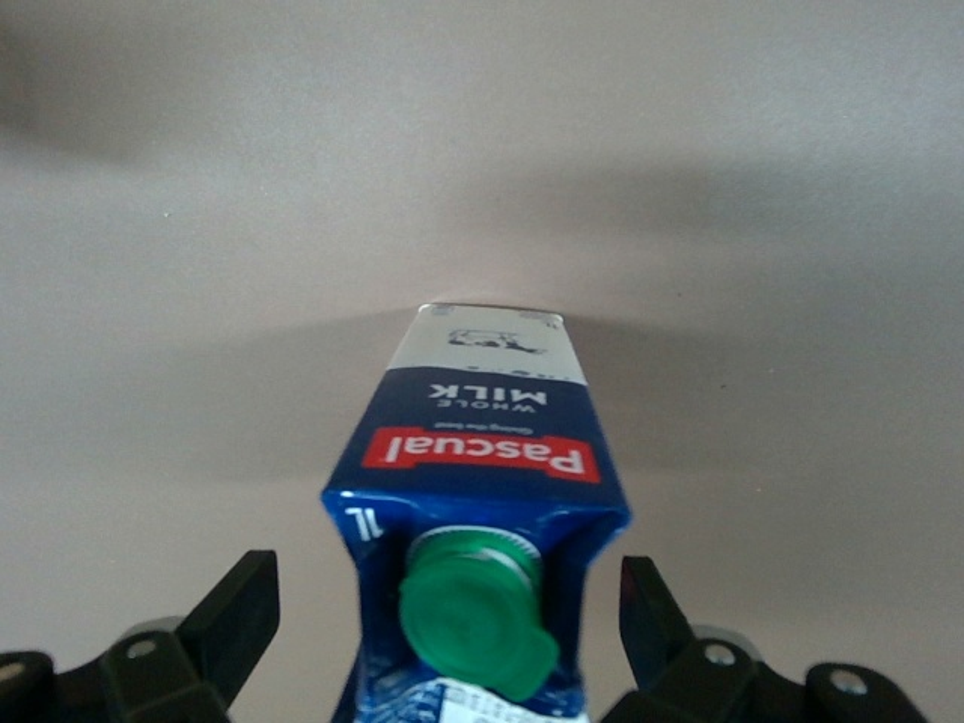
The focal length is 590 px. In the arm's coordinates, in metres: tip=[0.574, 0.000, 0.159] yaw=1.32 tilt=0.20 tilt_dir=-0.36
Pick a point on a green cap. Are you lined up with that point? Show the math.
Green cap: pixel (473, 580)
Where the gripper would land: (450, 588)
Error right in the image ≈ 0.010 m
Error up in the image ≈ 0.034 m
Image right, in the arm's axes = (cos(yaw), sin(yaw)) = (cos(1.32), sin(1.32)) = (0.248, 0.969)
Image up, in the arm's axes = (-sin(yaw), cos(yaw)) = (-0.969, 0.248)
Move = error right * image right + error up * image up = 0.010 * (0.248, 0.969) + 0.034 * (-0.969, 0.248) = (-0.030, 0.018) m
New position = tip + move = (0.574, 0.000) + (-0.030, 0.018) = (0.544, 0.018) m
Length of the move = sqrt((-0.030)^2 + 0.018^2) = 0.035 m
Lined up (within 0.02 m)? 0.035 >= 0.02, so no
